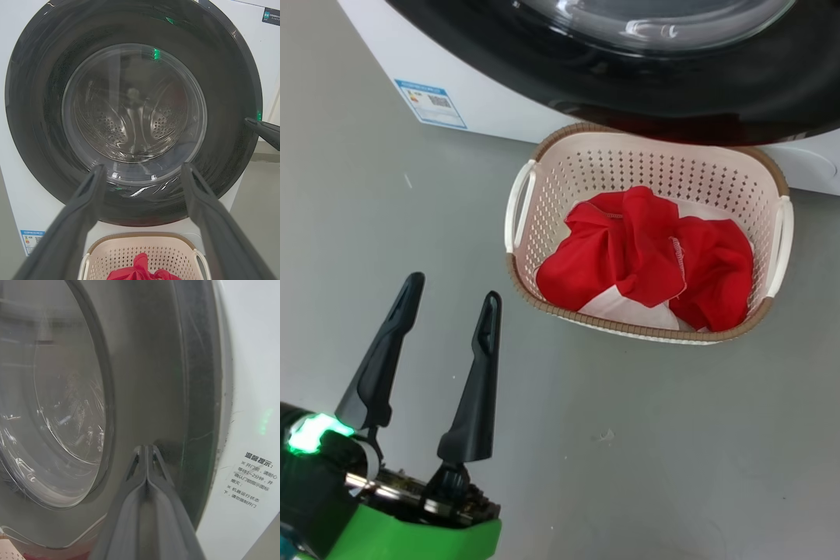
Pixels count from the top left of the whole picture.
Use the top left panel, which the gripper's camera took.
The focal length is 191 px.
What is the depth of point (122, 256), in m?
0.519
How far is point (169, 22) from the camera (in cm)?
30.6
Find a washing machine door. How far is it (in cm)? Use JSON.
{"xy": [33, 116], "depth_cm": 35.4}
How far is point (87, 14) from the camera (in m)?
0.290
